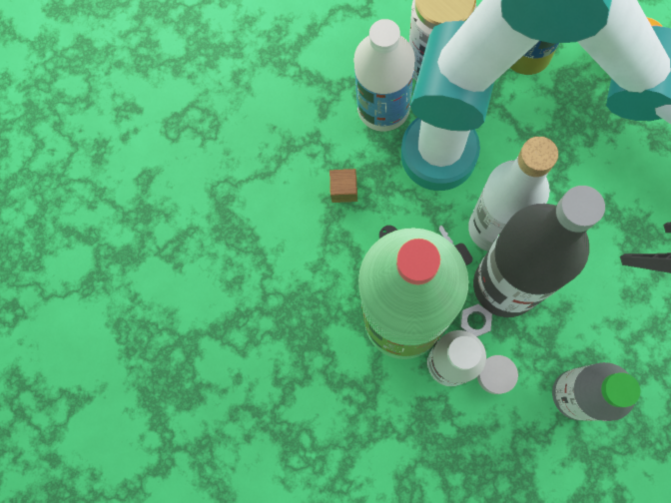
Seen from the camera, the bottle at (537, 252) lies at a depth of 21.9 inches.
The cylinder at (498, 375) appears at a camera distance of 28.7 inches.
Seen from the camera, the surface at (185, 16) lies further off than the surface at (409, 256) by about 16.2 inches.
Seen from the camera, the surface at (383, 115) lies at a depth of 30.8 inches.
